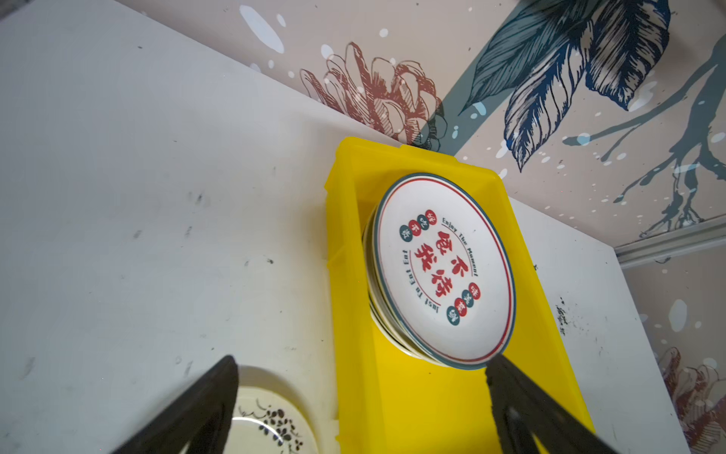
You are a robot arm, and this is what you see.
Prompt: Need to know the nearer one: the spot at pixel (567, 434) or the cream floral plate located at (270, 425).
Response: Of the two, the spot at pixel (567, 434) and the cream floral plate located at (270, 425), the one nearest the camera is the spot at pixel (567, 434).

Prompt: Is the spot at pixel (292, 206) set back farther from the camera than the spot at pixel (570, 128)? Return a boolean.
Response: False

Prompt: what is distance of the spot at pixel (252, 126) to the camera
(in cm)
Response: The spot at pixel (252, 126) is at a depth of 33.9 cm.

Prompt: Tell me if the spot at pixel (460, 119) is nearer to the camera than 70 cm. Return a boolean.
Response: True

Prompt: Please tell me whether the spot at pixel (535, 407) or the spot at pixel (620, 86) is farther from the camera.
Response: Between the spot at pixel (620, 86) and the spot at pixel (535, 407), the one that lies farther from the camera is the spot at pixel (620, 86).

